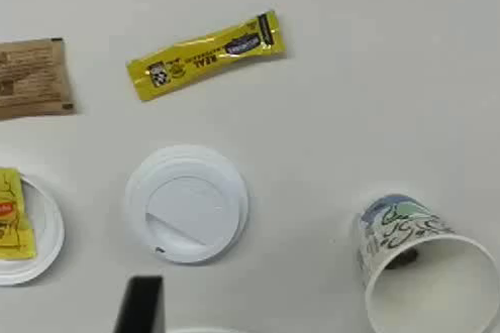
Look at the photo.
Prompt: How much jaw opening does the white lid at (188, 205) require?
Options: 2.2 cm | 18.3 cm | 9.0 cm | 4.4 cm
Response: 9.0 cm

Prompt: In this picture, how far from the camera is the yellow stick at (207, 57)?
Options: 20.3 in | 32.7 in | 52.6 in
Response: 20.3 in

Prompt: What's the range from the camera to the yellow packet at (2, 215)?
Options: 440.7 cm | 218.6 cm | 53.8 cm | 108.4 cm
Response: 53.8 cm

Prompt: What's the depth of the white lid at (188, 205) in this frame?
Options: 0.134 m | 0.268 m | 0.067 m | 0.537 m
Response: 0.537 m

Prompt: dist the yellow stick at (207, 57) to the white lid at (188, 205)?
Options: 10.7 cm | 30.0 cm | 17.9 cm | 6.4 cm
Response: 10.7 cm

